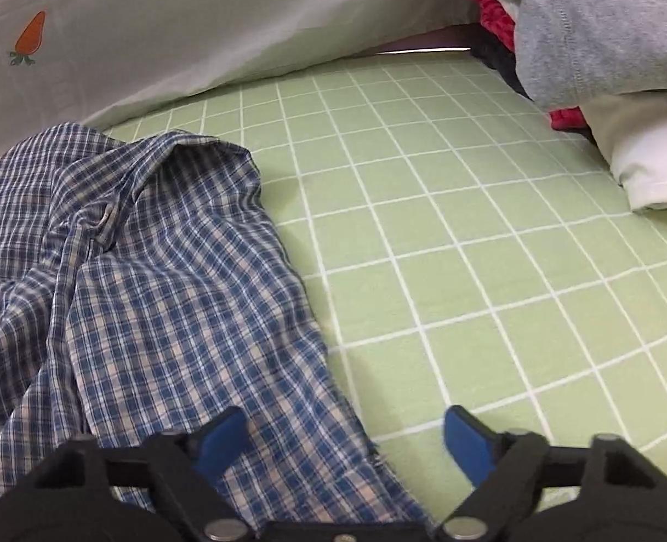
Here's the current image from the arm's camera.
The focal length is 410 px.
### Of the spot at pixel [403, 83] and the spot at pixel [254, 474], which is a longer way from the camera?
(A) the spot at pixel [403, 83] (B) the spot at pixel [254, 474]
(A) the spot at pixel [403, 83]

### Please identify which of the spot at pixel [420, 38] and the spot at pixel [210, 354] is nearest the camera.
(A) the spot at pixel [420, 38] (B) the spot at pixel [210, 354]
(B) the spot at pixel [210, 354]

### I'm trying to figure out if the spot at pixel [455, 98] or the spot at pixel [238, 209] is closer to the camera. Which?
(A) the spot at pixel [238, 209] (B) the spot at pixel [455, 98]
(A) the spot at pixel [238, 209]

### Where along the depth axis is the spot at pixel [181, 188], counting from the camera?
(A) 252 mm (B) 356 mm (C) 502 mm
(A) 252 mm

